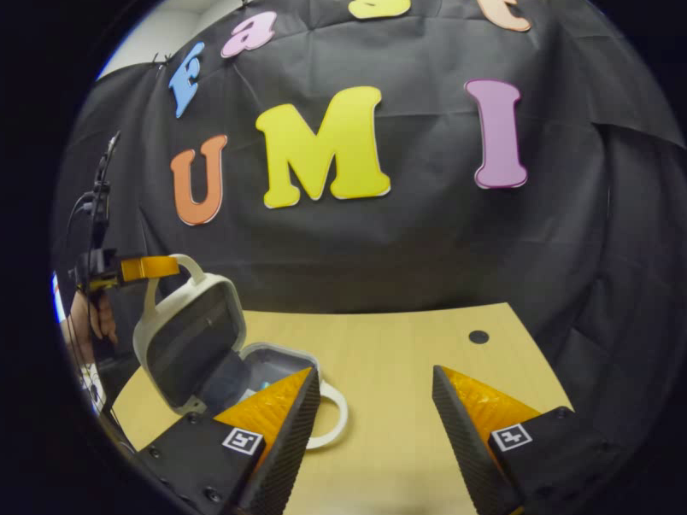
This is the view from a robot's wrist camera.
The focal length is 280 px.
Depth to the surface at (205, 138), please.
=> 76.6 centimeters
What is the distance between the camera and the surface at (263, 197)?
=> 75.3 centimeters
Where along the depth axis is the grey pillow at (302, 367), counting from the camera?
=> no grey pillow in this image
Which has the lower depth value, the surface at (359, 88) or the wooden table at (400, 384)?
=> the wooden table at (400, 384)
